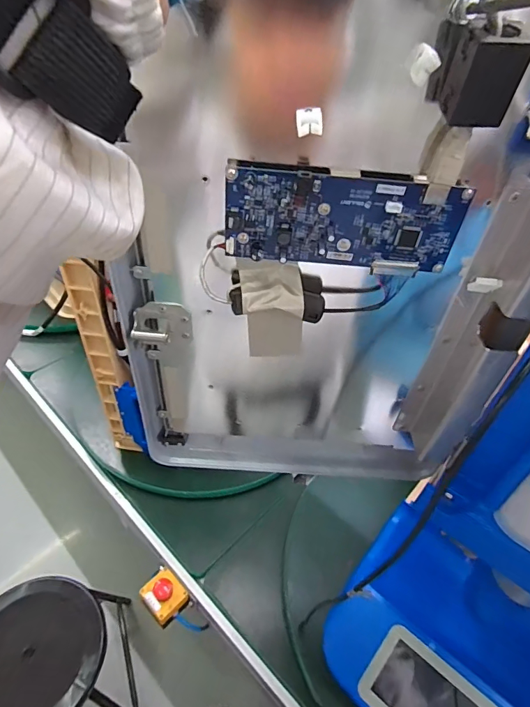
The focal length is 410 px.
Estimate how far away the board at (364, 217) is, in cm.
29.8
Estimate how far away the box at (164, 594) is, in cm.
86.5
